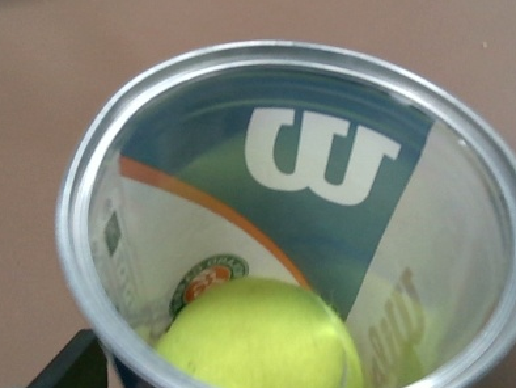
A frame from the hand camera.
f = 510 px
[INFO] TCP to the can at 299,194 along tool axis: 1.9 cm
[INFO] claw alignment to the ball at 259,338: Right by 0.1 cm, up by 1.0 cm
[INFO] lateral correction for the can at 299,194: Right by 1.4 cm
[INFO] the ball at 259,338 camera range: 15.9 cm
[INFO] Up or down in image to aim the jaws at the can at 299,194: Up
